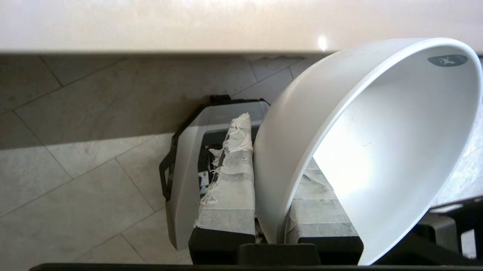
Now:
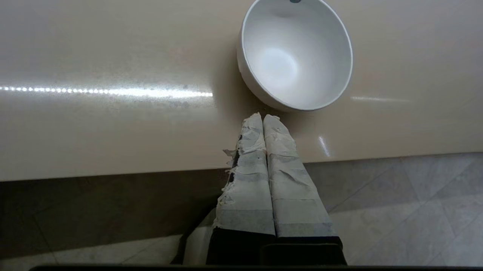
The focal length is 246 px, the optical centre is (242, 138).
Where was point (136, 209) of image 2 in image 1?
[123, 106]
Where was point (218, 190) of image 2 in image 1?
[210, 90]
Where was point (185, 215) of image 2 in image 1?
[176, 114]
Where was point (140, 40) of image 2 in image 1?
out of view
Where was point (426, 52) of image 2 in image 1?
out of view
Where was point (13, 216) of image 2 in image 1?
out of view
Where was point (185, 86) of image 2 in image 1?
out of view
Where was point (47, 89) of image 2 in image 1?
out of view
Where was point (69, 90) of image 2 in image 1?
out of view
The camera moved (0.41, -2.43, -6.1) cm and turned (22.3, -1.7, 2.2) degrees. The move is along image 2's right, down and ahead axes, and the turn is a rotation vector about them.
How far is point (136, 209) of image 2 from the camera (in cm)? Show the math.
In image 1: (123, 106)
Lens distortion: small
With the camera's turn undone = (123, 106) rotated by (-22.3, 1.7, -2.2) degrees = (129, 208)
Disparity in x = 129 - 136 = -7 px, too small to triangulate
Estimated depth: about 103.6 cm
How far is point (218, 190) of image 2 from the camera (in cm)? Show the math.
In image 1: (210, 90)
Lens distortion: small
With the camera's turn undone = (210, 90) rotated by (-22.3, 1.7, -2.2) degrees = (217, 188)
Disparity in y = 188 - 190 = -2 px, too small to triangulate
Estimated depth: about 115.0 cm
